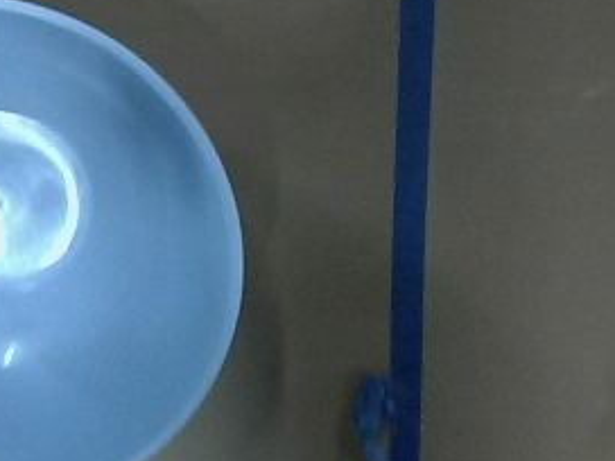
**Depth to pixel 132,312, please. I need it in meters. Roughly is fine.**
0.30

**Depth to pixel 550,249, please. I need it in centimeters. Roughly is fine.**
33

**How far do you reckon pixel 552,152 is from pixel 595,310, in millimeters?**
54

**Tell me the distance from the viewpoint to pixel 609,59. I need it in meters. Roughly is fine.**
0.31

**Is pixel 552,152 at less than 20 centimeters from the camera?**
No.

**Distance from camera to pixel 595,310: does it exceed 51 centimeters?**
No.

